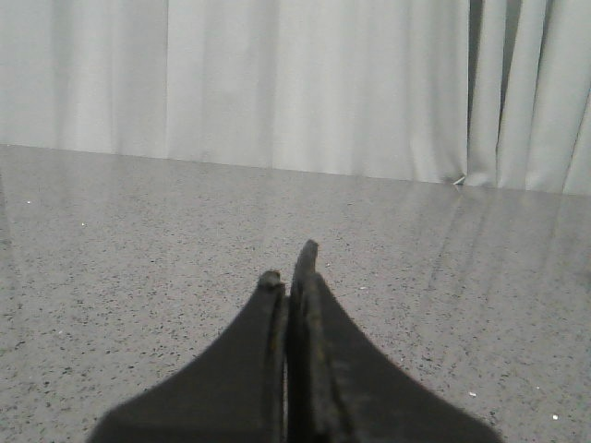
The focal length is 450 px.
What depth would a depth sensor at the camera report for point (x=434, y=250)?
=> 48.3 centimeters
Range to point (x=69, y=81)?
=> 74.7 centimeters
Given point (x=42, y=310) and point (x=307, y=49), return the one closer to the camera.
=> Point (x=42, y=310)
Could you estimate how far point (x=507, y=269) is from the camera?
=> 45.0 centimeters
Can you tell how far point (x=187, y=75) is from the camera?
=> 74.9 centimeters
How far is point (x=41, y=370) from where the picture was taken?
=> 25.3 centimeters
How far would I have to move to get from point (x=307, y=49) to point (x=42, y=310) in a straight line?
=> 56.9 centimeters
